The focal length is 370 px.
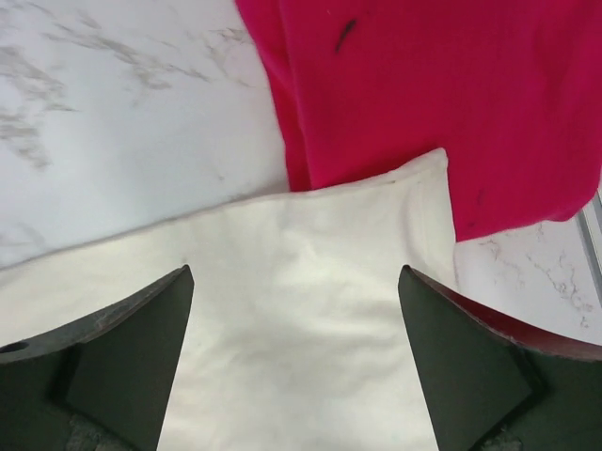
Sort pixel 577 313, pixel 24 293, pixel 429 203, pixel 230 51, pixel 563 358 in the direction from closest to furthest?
pixel 563 358 → pixel 429 203 → pixel 230 51 → pixel 24 293 → pixel 577 313

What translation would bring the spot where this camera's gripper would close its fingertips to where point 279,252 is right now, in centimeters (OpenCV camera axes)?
(-1.4, 0.0, 14.9)

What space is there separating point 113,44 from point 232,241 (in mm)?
168

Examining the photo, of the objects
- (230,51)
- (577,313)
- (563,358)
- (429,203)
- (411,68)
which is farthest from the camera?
(577,313)

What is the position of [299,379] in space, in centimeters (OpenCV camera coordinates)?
(0.0, 13.4, 32.1)

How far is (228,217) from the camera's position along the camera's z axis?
0.290 meters

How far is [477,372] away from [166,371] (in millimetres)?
93

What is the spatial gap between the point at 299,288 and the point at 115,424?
0.221 meters

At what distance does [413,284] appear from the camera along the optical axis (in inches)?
5.24

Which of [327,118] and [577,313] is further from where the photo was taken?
[577,313]

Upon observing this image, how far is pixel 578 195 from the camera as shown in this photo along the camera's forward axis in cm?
22.4

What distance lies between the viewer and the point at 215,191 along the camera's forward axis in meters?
0.286

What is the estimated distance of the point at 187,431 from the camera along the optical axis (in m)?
0.327

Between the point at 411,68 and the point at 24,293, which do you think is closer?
the point at 411,68

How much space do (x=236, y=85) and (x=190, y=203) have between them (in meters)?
0.096

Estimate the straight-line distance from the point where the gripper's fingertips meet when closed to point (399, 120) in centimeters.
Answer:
11.3

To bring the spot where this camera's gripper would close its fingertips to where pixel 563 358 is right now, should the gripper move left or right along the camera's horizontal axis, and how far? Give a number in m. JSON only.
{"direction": "right", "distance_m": 0.046}

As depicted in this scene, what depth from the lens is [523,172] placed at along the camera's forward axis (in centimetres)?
21.8

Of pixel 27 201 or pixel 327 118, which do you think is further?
pixel 27 201

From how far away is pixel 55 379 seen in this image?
66mm

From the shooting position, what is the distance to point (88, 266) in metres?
0.294

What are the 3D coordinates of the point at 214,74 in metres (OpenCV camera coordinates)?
(-0.062, -0.112, 0.270)

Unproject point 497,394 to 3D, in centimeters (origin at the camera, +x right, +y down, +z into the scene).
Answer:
(4.2, 3.5, 7.7)

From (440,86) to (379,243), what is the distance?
109mm

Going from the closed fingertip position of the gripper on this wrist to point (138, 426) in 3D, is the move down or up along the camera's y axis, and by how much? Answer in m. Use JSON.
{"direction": "down", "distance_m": 0.034}

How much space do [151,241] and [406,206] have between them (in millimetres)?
196

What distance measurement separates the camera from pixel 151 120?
0.900 ft
